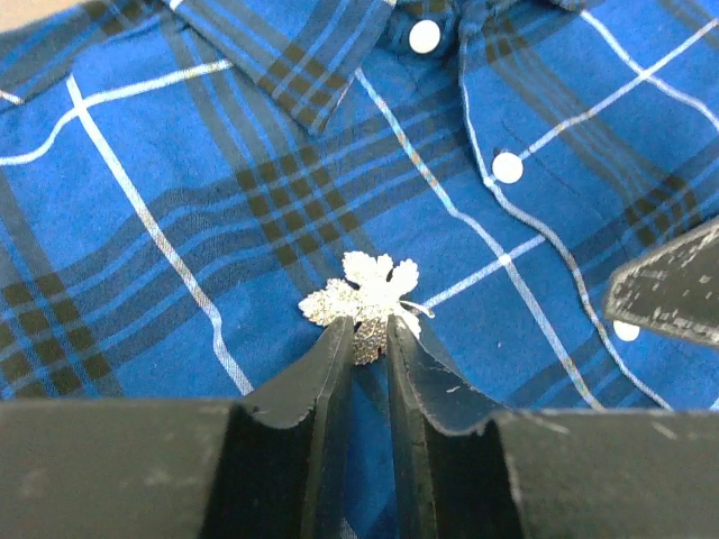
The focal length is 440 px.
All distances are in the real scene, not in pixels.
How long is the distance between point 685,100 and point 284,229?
193 mm

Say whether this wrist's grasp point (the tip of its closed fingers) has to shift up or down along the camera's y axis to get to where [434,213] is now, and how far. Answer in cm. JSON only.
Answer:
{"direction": "up", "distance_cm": 4.1}

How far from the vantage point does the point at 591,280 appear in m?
0.166

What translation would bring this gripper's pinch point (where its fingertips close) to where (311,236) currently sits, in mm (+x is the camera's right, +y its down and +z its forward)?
(-20, -31, 6)

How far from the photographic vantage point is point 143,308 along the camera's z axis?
14.2 centimetres

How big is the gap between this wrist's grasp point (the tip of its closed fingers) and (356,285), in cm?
1.5

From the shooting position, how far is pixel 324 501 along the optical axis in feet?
0.220

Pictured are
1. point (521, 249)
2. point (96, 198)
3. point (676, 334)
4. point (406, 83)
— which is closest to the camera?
point (676, 334)

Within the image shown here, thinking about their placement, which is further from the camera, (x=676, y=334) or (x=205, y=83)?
(x=205, y=83)

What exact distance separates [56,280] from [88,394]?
0.126 feet

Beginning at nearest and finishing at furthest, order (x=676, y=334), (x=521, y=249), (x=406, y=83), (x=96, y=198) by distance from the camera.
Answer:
(x=676, y=334) → (x=96, y=198) → (x=521, y=249) → (x=406, y=83)

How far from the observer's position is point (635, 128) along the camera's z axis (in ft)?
0.632

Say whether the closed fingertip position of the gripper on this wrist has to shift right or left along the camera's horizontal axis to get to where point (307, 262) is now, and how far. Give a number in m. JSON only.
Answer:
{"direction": "left", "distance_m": 0.021}

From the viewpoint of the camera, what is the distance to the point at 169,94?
0.154 meters

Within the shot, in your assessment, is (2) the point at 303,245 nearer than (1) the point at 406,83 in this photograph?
Yes

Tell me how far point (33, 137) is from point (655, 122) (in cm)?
25.0

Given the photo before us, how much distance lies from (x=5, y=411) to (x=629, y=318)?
0.376ft

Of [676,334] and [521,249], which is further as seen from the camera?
[521,249]

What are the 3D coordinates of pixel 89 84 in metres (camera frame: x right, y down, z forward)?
(-0.096, -0.064, 0.150)

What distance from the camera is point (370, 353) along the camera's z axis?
5.78 inches

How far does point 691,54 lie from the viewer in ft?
0.707

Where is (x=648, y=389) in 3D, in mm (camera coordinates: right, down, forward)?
(105, 44, 161)

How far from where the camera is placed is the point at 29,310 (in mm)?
134

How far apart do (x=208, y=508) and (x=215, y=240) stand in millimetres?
123

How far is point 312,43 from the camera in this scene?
164 mm

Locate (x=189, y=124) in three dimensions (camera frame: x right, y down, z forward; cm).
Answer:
(-6.1, -5.1, 15.2)
